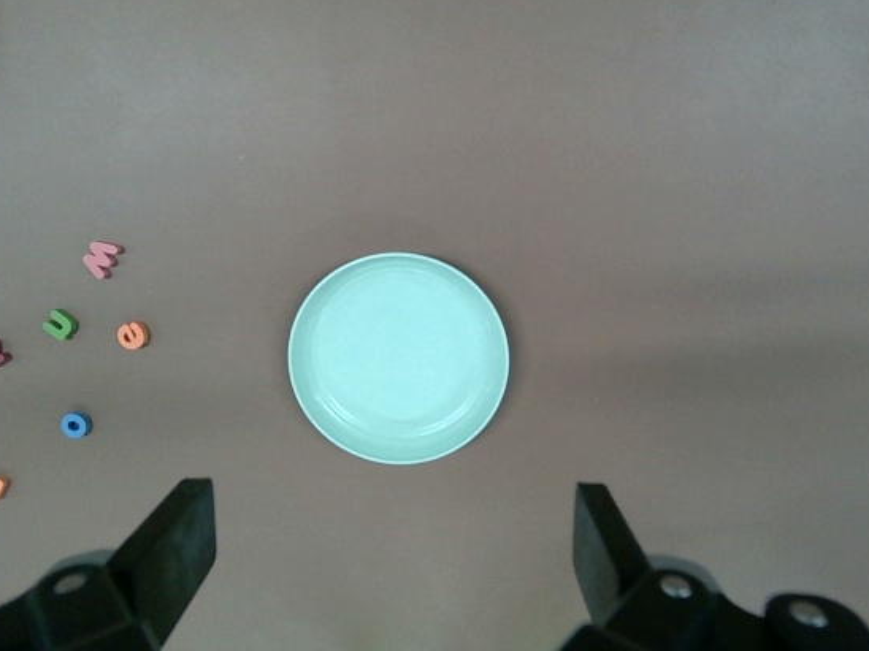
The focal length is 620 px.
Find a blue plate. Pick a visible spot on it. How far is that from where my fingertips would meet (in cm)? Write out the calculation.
Where the fingertips would meet: pixel (399, 496), depth ~ 16.4 cm
Blue plate: pixel (398, 354), depth ~ 56.8 cm
Forward = object depth - fingertip depth = 56.8 - 16.4 = 40.4 cm
Right of the fingertips ~ -2.7 cm
Down from the fingertips ~ 1.5 cm
Total distance = sqrt(forward**2 + right**2 + down**2) = sqrt(40.4**2 + (-2.7)**2 + 1.5**2) = 40.5 cm
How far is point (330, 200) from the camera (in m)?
0.550
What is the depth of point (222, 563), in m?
0.623
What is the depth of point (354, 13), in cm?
51.9
